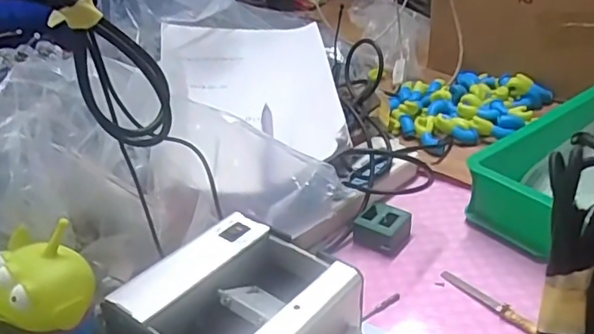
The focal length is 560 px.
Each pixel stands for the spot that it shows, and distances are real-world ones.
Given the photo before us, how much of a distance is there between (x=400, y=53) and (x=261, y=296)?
0.81m

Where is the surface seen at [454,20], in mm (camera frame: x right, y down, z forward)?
(316, -294, 1116)

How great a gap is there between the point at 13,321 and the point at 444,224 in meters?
0.46

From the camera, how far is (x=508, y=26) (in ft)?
3.26

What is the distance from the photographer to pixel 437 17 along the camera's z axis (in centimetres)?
114.1

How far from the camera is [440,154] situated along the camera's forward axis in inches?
31.99

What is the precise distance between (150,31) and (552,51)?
0.64 m

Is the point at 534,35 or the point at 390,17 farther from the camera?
the point at 390,17

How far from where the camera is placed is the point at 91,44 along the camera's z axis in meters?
0.44

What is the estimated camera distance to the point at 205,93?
72.4 cm

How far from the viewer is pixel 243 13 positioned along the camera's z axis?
893 millimetres

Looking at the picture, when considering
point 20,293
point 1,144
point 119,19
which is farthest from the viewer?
point 119,19

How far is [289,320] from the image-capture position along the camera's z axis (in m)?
0.35

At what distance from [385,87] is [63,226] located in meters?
0.77

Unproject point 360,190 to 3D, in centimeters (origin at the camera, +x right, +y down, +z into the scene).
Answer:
(7.6, 2.9, 67.3)

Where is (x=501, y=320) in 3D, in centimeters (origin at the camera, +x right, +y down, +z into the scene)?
(19.8, 14.9, 52.6)

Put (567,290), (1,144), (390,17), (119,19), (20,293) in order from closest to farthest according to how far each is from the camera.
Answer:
1. (567,290)
2. (20,293)
3. (1,144)
4. (119,19)
5. (390,17)

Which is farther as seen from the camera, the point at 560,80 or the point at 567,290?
the point at 560,80

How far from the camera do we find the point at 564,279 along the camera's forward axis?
158mm

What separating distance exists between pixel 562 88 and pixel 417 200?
0.47 m

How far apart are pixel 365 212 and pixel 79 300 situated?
328 mm

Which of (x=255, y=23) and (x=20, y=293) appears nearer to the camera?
(x=20, y=293)

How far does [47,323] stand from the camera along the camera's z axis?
1.422ft
